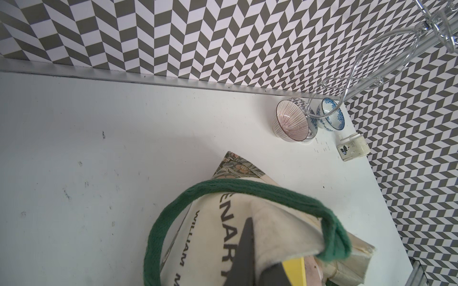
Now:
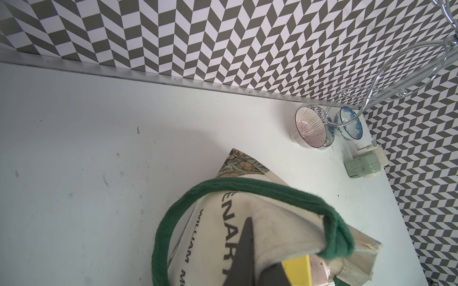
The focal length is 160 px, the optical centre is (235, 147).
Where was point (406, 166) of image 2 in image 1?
[387, 153]
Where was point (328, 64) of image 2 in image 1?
[306, 55]
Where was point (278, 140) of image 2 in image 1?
[261, 136]
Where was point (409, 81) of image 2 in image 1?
[386, 70]
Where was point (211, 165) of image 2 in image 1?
[190, 166]
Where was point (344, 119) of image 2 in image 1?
[326, 110]
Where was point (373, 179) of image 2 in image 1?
[356, 168]
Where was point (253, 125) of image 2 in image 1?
[234, 122]
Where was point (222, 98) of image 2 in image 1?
[200, 95]
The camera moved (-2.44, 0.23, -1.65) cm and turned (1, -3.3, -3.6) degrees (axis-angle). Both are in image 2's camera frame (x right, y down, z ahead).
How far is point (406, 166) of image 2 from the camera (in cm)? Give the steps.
Match in image 1: (387, 153)
Lens distortion: small
Corrected for the turn = (387, 153) rotated by (-1, 3.3, 3.6) degrees = (405, 167)
Disparity in x = 405 - 406 = -1 px, too small to triangulate
Estimated depth ≈ 65.1 cm
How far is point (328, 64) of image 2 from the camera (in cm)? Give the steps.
Match in image 1: (306, 55)
Lens distortion: small, but non-square pixels can throw off triangulation
Estimated depth ≈ 47.8 cm
